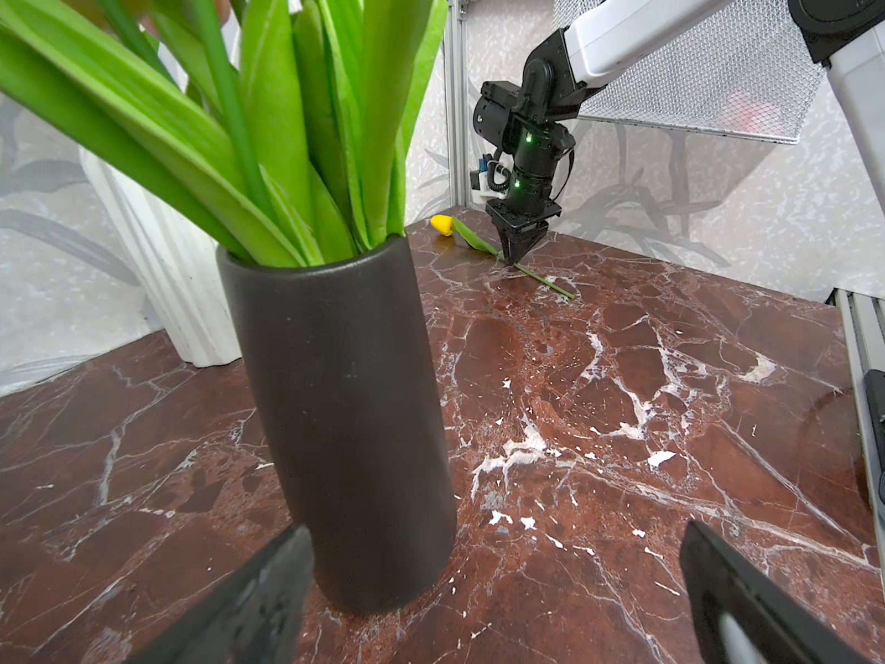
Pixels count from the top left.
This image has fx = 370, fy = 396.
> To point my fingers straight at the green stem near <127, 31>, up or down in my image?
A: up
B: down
A
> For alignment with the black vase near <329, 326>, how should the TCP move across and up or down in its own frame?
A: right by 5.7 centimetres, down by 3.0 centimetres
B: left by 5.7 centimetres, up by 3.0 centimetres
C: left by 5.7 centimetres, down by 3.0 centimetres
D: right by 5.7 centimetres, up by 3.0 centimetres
B
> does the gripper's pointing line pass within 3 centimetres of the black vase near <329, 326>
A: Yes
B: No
B
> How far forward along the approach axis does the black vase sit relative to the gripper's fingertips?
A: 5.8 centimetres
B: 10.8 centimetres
A
